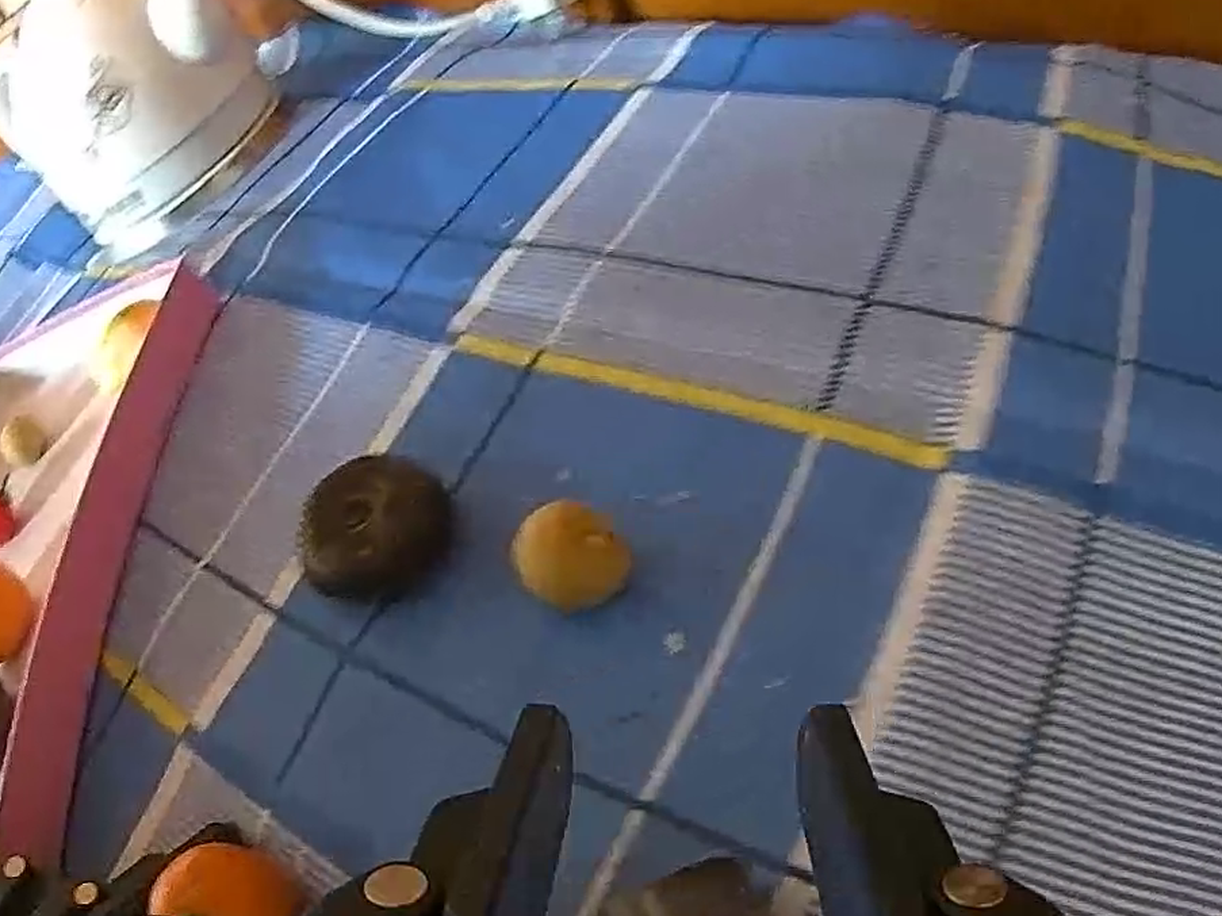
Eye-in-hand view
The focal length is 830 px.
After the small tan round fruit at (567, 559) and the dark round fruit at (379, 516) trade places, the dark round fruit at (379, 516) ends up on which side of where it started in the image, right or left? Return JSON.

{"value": "right"}

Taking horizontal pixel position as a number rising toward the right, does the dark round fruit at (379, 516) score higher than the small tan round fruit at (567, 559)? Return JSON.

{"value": "no"}

